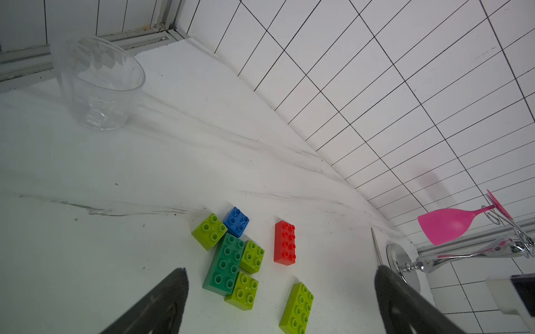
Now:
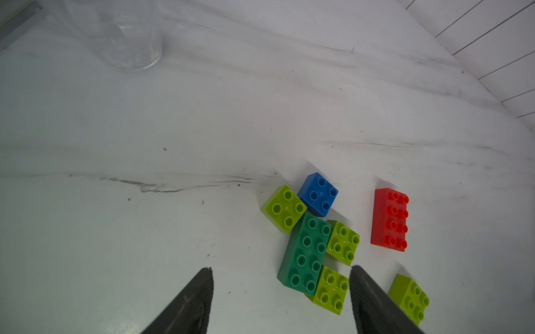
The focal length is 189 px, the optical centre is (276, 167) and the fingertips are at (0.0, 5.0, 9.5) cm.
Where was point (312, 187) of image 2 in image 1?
[231, 215]
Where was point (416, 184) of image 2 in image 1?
[301, 222]
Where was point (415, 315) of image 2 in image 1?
[305, 307]
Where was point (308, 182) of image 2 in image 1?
[228, 213]
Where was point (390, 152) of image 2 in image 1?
[283, 201]
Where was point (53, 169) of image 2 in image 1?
[5, 189]
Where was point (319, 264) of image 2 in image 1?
[236, 267]
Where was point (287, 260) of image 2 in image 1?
[212, 267]
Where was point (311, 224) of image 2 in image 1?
[230, 239]
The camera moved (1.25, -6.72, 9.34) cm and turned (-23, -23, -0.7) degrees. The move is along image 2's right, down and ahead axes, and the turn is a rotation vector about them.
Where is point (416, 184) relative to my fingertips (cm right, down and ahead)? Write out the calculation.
Same point in image 1: (301, 222)
Lens distortion: small, but non-square pixels can throw off triangulation
Estimated depth ≈ 26.3 cm
Right of the camera ≈ 19.5 cm
Down from the camera ≈ 2.2 cm
From the fingertips = (right, down, depth) - fingertips = (19.5, 2.2, 26.3) - (0.0, 5.0, 9.5) = (19.5, -2.8, 16.8) cm
Between the fingers? no
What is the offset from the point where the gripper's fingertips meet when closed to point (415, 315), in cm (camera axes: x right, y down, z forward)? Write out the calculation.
Same point in image 1: (305, 307)
Lens distortion: small
With the camera's turn undone = (305, 307) rotated by (23, 23, 0.7) degrees = (377, 223)
Parallax in y = 223 - 315 = -92 px
Pixels from centre = 223 - 167 = 56 px
Depth = (focal length · move down - pixels from centre · move ahead) / parallax = (189 · (-6.72) - 56 · 9.34) / (-92) = (-1270.08 - 523.04) / (-92) = -1793.12 / (-92) = 19.5 cm
Right of the camera ≈ 14.3 cm
Down from the camera ≈ 14.4 cm
From the fingertips = (right, down, depth) - fingertips = (14.3, 14.4, 19.5) - (0.0, 5.0, 9.5) = (14.3, 9.4, 10.0) cm
Between the fingers? no
